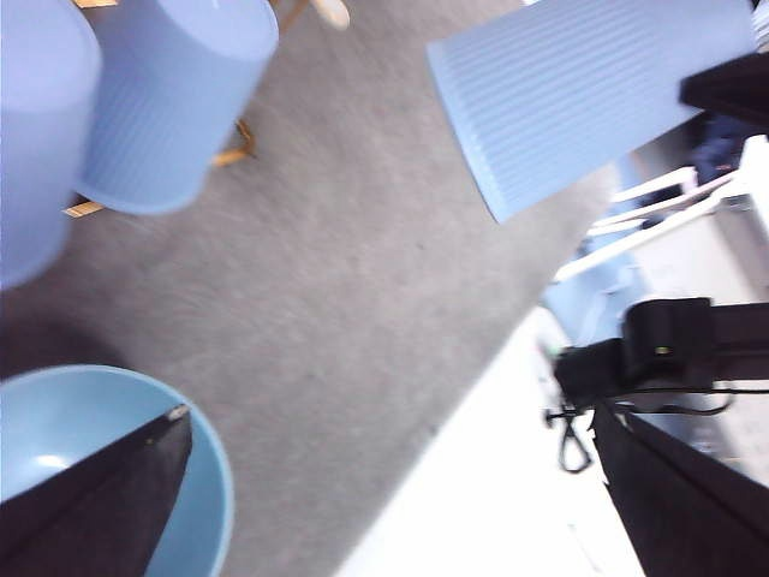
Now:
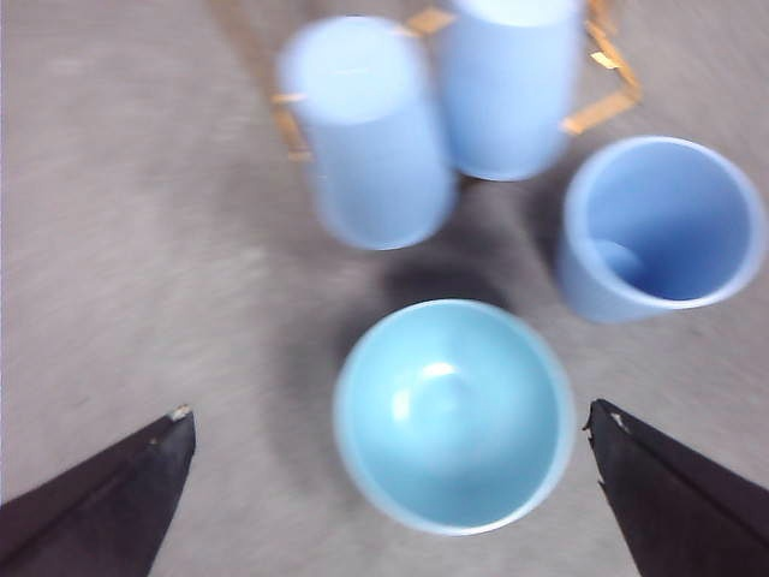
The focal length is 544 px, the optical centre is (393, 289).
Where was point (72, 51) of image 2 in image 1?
hidden
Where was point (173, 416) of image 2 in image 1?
on the gripper
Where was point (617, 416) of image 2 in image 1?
on the gripper
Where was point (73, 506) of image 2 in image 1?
on the gripper
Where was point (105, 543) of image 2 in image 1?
on the gripper
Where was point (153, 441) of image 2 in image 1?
on the gripper
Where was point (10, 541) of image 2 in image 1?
on the gripper
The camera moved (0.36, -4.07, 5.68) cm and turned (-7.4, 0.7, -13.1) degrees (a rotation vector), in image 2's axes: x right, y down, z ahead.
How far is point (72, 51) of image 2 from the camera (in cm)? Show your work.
Same point in image 1: hidden, so can't triangulate
Depth by eye ~ 37.5 cm
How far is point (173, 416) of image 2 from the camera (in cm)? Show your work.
Same point in image 1: it moves with the camera, so can't triangulate
Depth by eye ~ 11.7 cm
